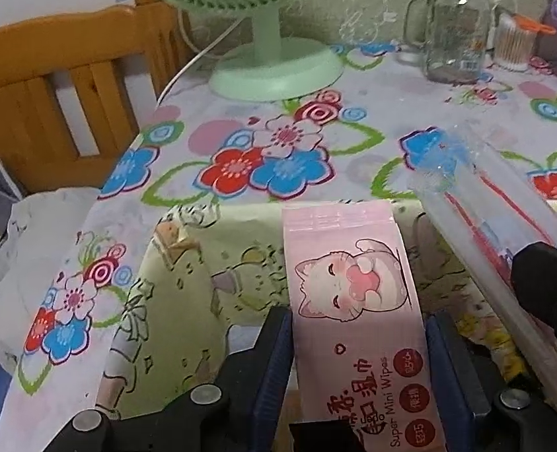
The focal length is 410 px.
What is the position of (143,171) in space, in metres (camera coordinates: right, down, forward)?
(-0.135, -0.052, 0.385)

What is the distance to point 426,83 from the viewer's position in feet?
1.496

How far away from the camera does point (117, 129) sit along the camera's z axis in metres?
0.689

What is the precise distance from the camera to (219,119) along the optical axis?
43.8 cm

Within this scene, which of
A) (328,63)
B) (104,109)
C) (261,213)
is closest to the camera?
(261,213)

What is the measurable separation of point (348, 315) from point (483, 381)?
49 mm

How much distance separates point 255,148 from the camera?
0.389m

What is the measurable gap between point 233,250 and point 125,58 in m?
0.562

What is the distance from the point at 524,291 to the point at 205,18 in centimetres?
61.4

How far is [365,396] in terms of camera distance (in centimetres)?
10.6

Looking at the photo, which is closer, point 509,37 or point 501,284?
point 501,284

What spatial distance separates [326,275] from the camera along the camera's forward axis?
0.126 meters

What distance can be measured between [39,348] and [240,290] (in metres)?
0.172

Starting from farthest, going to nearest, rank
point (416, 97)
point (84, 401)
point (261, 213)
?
point (416, 97) > point (84, 401) > point (261, 213)

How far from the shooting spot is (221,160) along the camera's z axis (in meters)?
0.380

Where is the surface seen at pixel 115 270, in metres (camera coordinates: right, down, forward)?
(-0.127, 0.035, 0.296)

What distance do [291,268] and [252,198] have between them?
0.211 m

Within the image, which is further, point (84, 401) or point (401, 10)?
point (401, 10)

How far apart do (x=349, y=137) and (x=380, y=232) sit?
0.877 feet

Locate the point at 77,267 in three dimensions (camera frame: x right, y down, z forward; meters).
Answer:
(-0.166, 0.034, 0.302)

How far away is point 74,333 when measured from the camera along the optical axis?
10.21 inches

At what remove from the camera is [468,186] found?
0.121 metres

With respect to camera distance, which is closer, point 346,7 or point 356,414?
point 356,414
